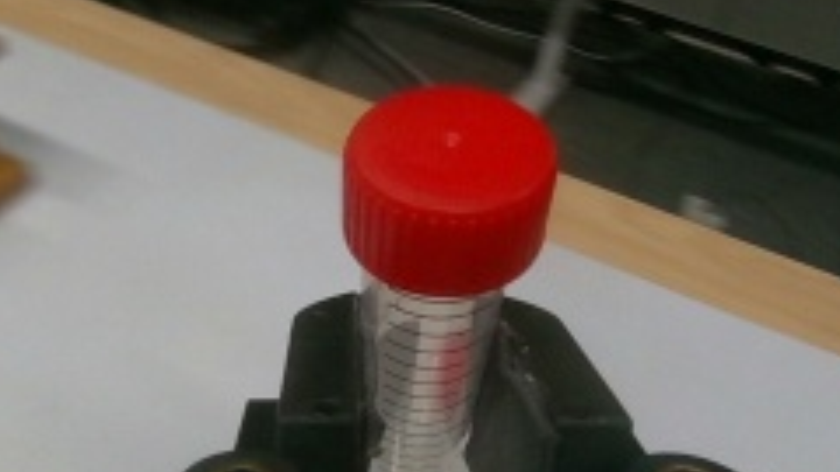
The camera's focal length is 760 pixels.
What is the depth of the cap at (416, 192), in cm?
6.2
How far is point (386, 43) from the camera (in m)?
1.833
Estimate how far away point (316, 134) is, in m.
0.501
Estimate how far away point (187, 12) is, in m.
1.660
